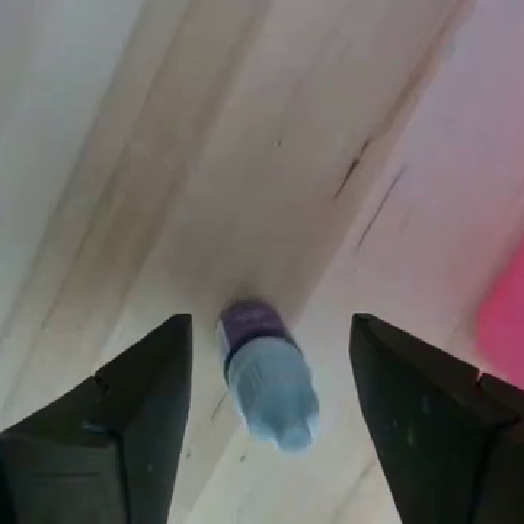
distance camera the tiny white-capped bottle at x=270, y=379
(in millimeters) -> about 95 mm
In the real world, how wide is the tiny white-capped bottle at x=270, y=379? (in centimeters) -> about 1.7 cm
